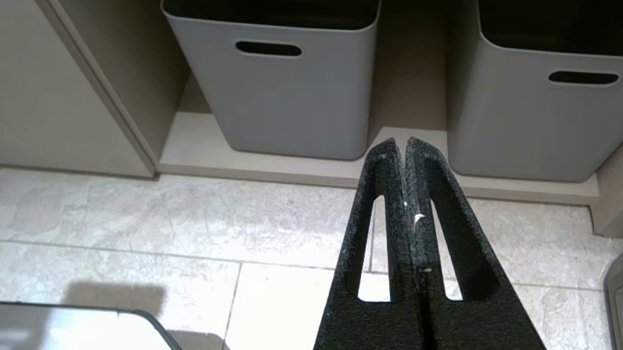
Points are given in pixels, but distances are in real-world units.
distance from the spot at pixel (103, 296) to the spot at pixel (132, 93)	30.7 centimetres
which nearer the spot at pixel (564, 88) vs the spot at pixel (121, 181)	The spot at pixel (564, 88)
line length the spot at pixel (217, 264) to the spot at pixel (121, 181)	23.6 centimetres
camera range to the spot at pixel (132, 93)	73.0 centimetres
